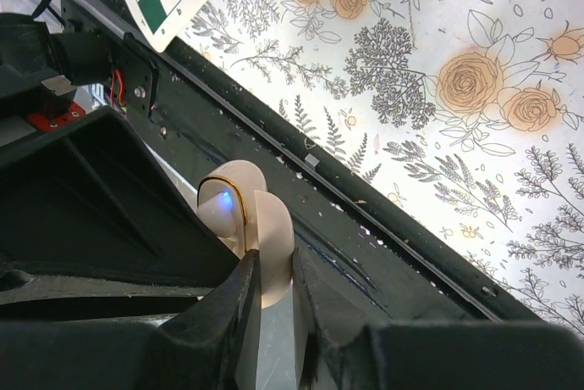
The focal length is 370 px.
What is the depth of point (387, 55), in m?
0.27
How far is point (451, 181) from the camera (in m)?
0.28
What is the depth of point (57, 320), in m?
0.12
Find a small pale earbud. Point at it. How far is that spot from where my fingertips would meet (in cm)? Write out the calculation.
Where the fingertips would meet: pixel (276, 252), depth ≈ 14.9 cm
Small pale earbud: pixel (216, 208), depth ≈ 14.3 cm
Forward = object depth - fingertip depth = 14.3 - 14.9 = -0.6 cm
Right of the fingertips ≈ -2.3 cm
Down from the fingertips ≈ -1.8 cm
Distance = sqrt(forward^2 + right^2 + down^2) = sqrt((-0.6)^2 + (-2.3)^2 + (-1.8)^2) = 3.0 cm
